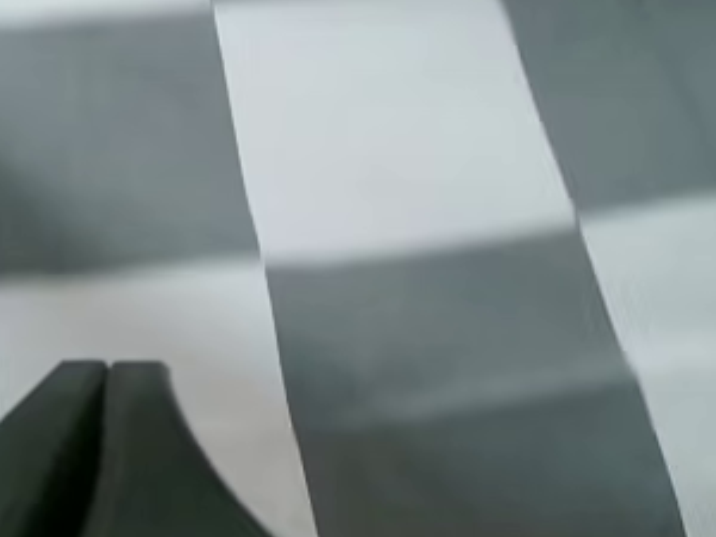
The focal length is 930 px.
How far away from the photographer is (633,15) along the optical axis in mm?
499

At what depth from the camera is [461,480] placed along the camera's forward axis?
0.447 meters

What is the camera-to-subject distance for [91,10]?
1.540ft

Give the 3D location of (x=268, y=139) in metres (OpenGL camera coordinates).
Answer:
(-0.045, 0.065, -0.462)

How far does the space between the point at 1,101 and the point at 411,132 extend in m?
0.213

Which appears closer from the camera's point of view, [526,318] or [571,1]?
[526,318]

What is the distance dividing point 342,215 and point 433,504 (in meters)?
0.139

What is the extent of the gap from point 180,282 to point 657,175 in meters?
0.237

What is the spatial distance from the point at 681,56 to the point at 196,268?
269 mm

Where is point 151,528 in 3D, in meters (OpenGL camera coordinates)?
(-0.016, -0.021, -0.075)

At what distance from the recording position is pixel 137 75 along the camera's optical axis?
1.522 ft

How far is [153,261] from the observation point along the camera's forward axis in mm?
454

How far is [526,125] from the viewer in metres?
0.475

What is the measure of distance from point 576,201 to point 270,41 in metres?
0.171

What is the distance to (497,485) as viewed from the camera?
0.446 m

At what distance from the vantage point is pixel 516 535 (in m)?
0.448

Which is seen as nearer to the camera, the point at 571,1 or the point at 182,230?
the point at 182,230

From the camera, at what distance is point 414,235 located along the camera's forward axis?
0.456 m

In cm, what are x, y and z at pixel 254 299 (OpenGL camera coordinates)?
(-5.1, -1.4, -45.1)

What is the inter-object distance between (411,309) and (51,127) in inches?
7.98
